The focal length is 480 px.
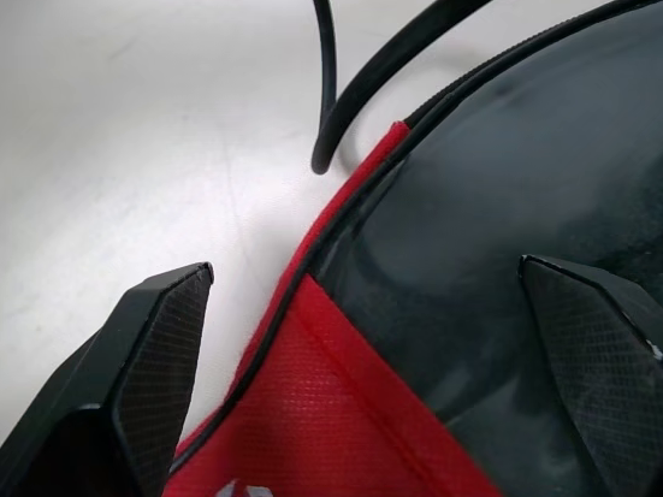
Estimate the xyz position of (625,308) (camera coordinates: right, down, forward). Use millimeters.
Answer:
(44, 9, 73)

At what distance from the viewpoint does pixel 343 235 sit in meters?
0.120

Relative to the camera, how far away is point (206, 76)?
186 millimetres

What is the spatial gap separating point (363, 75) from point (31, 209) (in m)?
0.148

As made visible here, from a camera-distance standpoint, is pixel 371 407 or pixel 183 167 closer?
pixel 371 407

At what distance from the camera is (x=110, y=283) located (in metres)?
0.151

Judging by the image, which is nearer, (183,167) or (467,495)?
(467,495)

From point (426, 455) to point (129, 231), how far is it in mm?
119

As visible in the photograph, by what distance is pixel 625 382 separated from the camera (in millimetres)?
72

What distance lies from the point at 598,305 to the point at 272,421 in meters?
0.068

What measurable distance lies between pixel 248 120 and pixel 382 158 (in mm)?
68

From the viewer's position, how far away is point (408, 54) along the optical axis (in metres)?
0.093

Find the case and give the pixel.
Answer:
(511, 185)

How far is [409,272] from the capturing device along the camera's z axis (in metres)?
0.114

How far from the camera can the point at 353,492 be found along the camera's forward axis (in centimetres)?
9.5

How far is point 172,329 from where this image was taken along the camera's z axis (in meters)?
0.079

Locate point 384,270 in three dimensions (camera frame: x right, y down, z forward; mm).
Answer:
(13, 5, 116)

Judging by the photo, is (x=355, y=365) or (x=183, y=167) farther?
(x=183, y=167)
